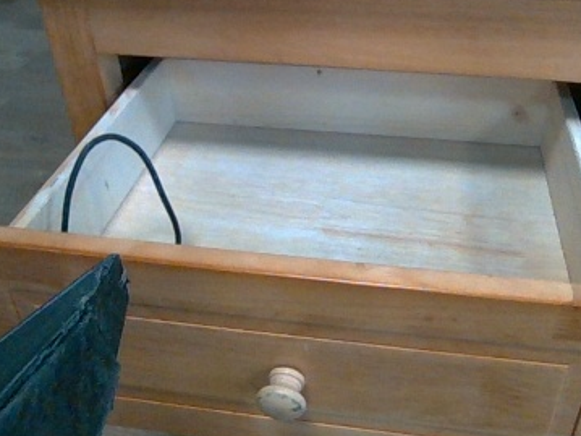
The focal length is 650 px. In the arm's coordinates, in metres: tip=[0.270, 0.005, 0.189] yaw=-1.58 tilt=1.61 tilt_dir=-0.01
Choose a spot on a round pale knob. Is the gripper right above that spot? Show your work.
Round pale knob: pixel (282, 401)
Spot straight below the gripper: below the image
Error right in the image ≈ -0.037 m
Error up in the image ≈ 0.135 m
Image right, in the arm's axes = (cos(yaw), sin(yaw)) = (cos(-1.58), sin(-1.58)) = (-0.009, -1.000)
Image up, in the arm's axes = (-sin(yaw), cos(yaw)) = (1.000, -0.009)
Move = error right * image right + error up * image up = -0.037 * (-0.009, -1.000) + 0.135 * (1.000, -0.009) = (0.135, 0.036) m
Target = tip + move = (0.270, 0.005) + (0.135, 0.036) = (0.405, 0.041) m
Length of the move = sqrt(0.135^2 + 0.036^2) = 0.140 m
Lined up (within 0.02 m)? 0.140 >= 0.02, so no
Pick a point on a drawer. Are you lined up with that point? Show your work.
Drawer: pixel (400, 239)
Spot straight below the gripper: below the image
Error right in the image ≈ 0.035 m
Error up in the image ≈ 0.295 m
Image right, in the arm's axes = (cos(yaw), sin(yaw)) = (cos(-1.58), sin(-1.58)) = (-0.009, -1.000)
Image up, in the arm's axes = (-sin(yaw), cos(yaw)) = (1.000, -0.009)
Move = error right * image right + error up * image up = 0.035 * (-0.009, -1.000) + 0.295 * (1.000, -0.009) = (0.295, -0.038) m
Target = tip + move = (0.270, 0.005) + (0.295, -0.038) = (0.565, -0.033) m
Length of the move = sqrt(0.295^2 + (-0.038)^2) = 0.297 m
Lined up (within 0.02 m)? 0.297 >= 0.02, so no
